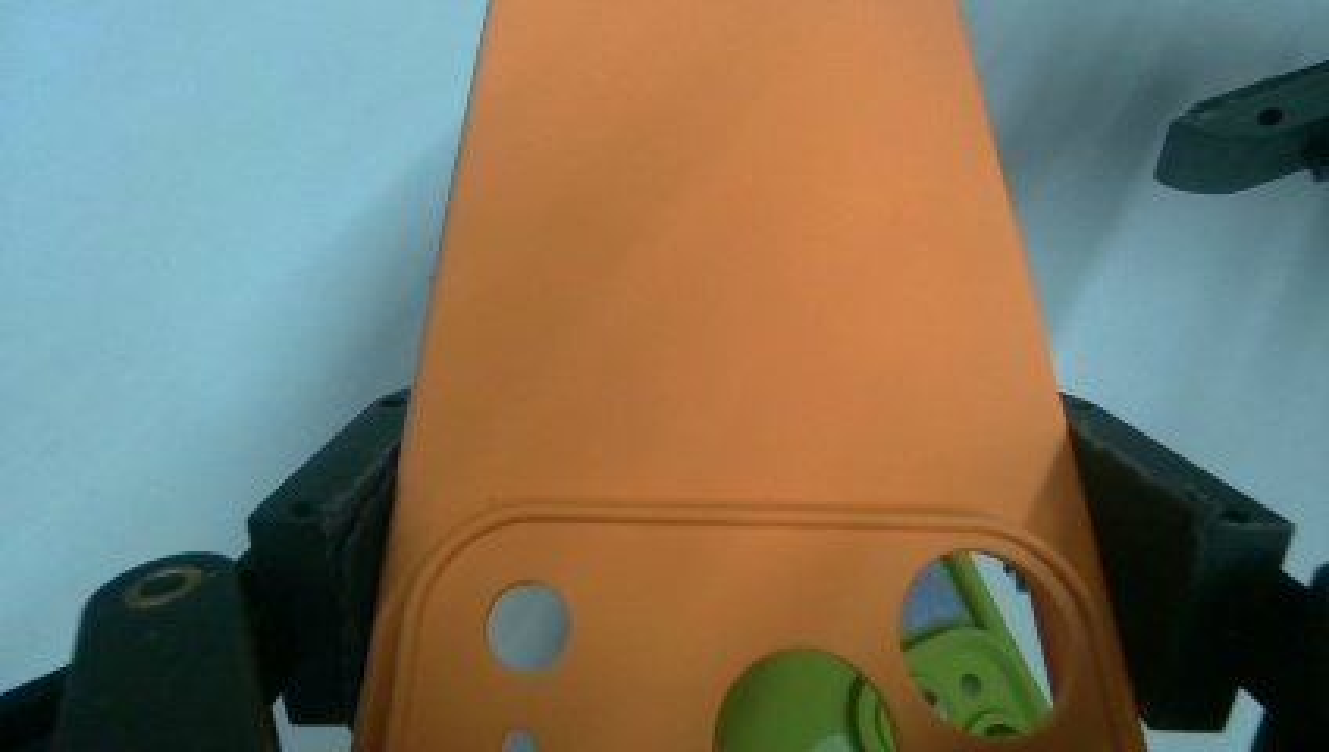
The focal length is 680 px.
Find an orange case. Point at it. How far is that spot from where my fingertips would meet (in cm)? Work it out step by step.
Where the fingertips would meet: at (722, 421), depth ≈ 11.4 cm
Orange case: at (735, 408), depth ≈ 7.0 cm
Ahead = object depth - fingertip depth = 7.0 - 11.4 = -4.4 cm
Right of the fingertips ≈ -0.2 cm
Down from the fingertips ≈ -0.4 cm
Distance = sqrt(ahead^2 + right^2 + down^2) = sqrt((-4.4)^2 + (-0.2)^2 + (-0.4)^2) = 4.4 cm
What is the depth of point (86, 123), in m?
0.18
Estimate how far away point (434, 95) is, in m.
0.19
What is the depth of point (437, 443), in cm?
6.9
